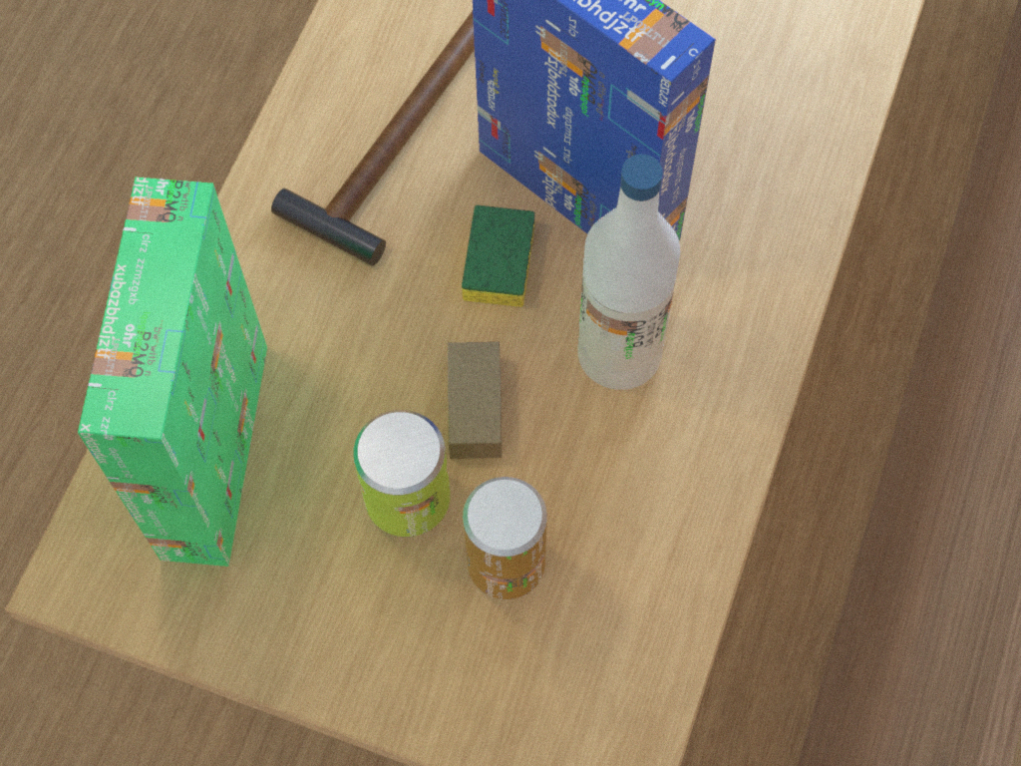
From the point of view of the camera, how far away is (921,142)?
253.6 cm

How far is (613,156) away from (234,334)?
1.144ft

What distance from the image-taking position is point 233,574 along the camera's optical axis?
53.56 inches

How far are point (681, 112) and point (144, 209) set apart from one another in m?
0.421

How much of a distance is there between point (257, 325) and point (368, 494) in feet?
0.651

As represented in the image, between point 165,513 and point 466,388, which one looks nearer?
point 165,513

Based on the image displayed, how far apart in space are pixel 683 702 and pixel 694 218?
45.8 centimetres

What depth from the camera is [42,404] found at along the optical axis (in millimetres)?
2357

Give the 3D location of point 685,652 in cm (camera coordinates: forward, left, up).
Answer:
(132.9, -14.5, -22.3)

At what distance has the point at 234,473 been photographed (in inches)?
53.36

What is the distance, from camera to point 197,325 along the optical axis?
3.890 feet

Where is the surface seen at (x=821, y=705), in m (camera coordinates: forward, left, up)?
(2.070, -0.401, -0.416)

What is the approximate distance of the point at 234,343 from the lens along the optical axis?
51.73 inches

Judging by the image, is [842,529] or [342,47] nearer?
[342,47]

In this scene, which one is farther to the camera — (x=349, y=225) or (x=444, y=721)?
(x=349, y=225)

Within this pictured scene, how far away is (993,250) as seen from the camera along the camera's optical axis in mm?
1810

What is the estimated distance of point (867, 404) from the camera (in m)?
2.347
